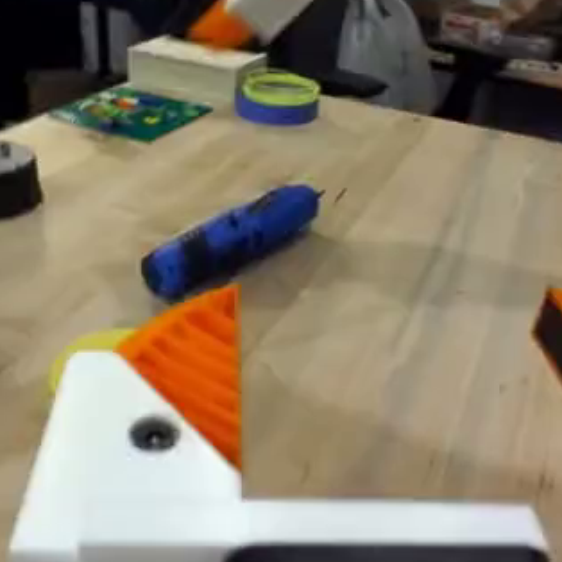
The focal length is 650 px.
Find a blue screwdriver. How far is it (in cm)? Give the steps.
Location: (235, 238)
Opposite edges: (222, 214), (246, 263)
Span in the image = sqrt((246 - 222)**2 + (263 - 214)**2) = 55 px
Physical span ~ 4.8 cm
Depth = focal length * physical span / span in the image = 650 * 4.8 / 55 = 56.7 cm
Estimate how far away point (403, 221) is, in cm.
67.1
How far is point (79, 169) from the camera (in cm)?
73.0
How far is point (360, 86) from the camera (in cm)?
131.0
